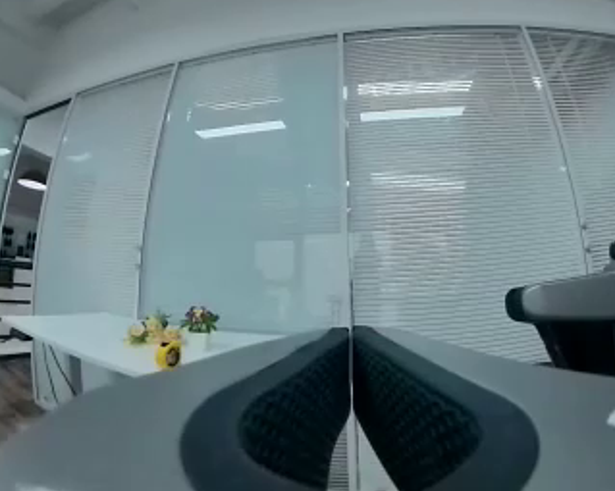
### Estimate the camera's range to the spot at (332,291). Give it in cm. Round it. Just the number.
125

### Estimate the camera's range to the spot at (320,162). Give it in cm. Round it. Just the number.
131

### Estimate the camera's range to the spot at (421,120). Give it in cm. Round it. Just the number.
121

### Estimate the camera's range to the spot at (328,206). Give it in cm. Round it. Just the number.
128

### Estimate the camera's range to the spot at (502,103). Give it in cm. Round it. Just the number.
111

